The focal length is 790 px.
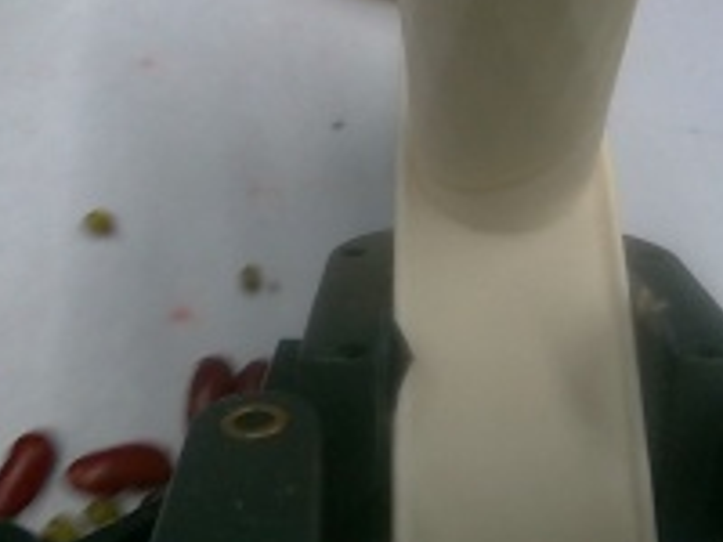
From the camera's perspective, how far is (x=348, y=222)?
176 millimetres

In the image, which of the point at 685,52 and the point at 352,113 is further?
the point at 685,52

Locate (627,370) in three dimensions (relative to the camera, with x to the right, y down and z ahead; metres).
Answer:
(0.029, 0.011, 0.083)

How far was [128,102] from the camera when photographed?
170 millimetres

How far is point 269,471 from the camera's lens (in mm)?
67

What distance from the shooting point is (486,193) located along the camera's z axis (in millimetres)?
96

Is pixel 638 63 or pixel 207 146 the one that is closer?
pixel 207 146

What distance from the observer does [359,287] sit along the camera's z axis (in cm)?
9.5

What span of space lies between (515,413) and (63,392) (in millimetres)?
87

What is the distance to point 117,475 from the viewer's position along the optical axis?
5.14 inches

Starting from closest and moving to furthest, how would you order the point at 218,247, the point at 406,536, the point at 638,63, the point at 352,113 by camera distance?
the point at 406,536 < the point at 218,247 < the point at 352,113 < the point at 638,63

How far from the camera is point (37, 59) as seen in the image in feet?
0.550

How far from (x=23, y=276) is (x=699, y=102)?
0.209 m

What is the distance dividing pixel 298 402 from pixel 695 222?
0.179m

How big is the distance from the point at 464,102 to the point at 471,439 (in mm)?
36

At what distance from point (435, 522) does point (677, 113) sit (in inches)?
8.07

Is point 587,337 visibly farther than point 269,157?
No

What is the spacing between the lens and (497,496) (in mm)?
77

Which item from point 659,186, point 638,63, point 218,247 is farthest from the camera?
point 638,63

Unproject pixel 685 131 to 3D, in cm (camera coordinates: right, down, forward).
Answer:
(10.2, -4.4, 24.0)

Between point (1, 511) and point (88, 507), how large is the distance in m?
0.012

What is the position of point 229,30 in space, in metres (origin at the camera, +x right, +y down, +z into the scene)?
(-0.031, -0.057, 0.191)

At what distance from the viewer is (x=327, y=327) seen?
0.286 feet
